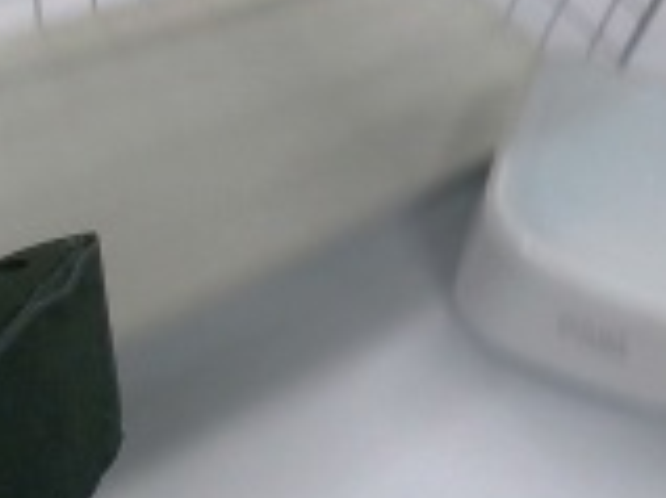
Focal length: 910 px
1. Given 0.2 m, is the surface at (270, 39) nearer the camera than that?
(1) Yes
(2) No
2
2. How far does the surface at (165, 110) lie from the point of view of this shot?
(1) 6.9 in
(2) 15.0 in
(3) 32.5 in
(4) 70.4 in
2
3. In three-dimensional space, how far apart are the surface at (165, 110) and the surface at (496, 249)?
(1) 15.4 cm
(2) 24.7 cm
1
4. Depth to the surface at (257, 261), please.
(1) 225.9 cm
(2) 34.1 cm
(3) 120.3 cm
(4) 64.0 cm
2
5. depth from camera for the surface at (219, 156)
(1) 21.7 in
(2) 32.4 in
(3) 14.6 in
3
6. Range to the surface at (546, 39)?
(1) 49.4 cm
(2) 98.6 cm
1
